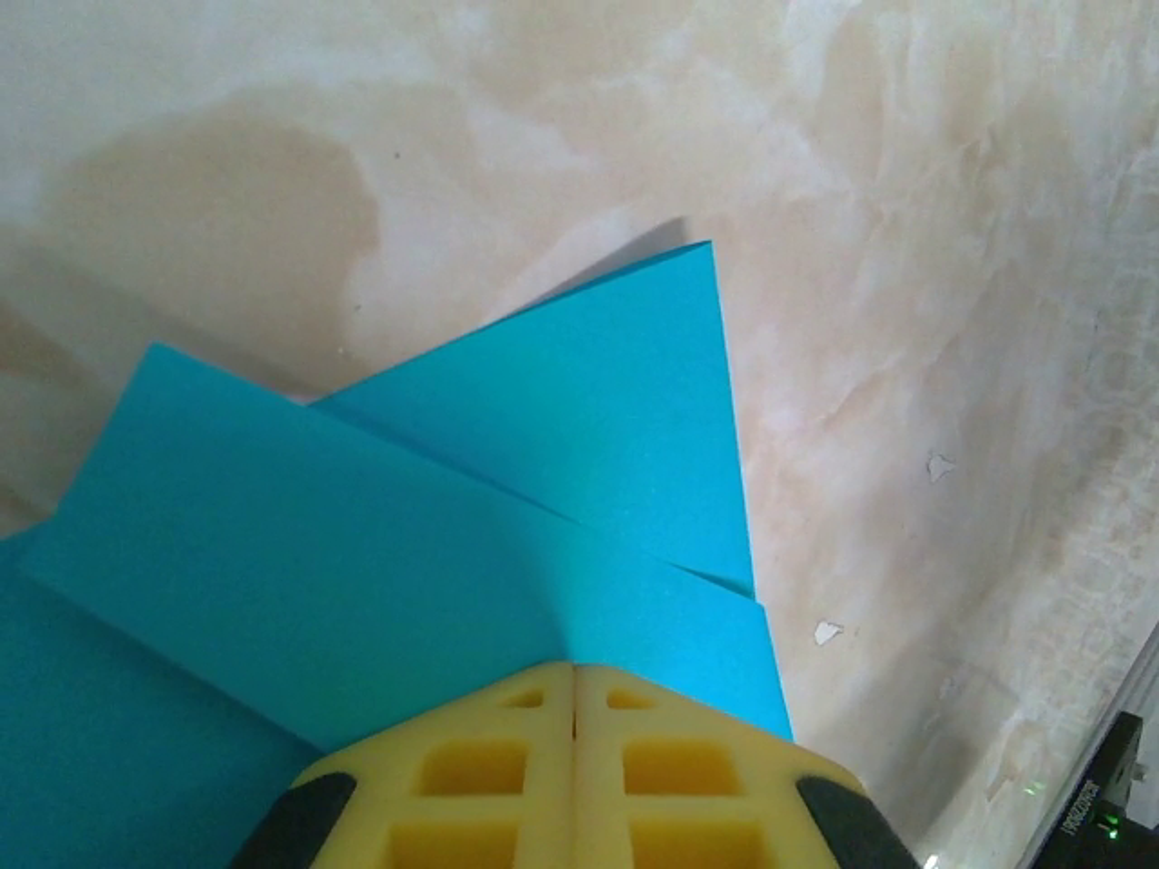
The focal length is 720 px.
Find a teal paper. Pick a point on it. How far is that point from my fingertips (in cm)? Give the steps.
Where the fingertips would meet: pixel (573, 700), depth ≈ 9.4 cm
Teal paper: pixel (589, 402), depth ≈ 8.5 cm
Ahead = object depth - fingertip depth = 8.5 - 9.4 = -0.9 cm
Right of the fingertips ≈ 0.2 cm
Down from the fingertips ≈ -3.9 cm
Distance = sqrt(ahead^2 + right^2 + down^2) = sqrt((-0.9)^2 + 0.2^2 + (-3.9)^2) = 4.0 cm
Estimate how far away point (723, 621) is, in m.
0.11
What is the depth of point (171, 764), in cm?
6.2
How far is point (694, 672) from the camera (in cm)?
10.2
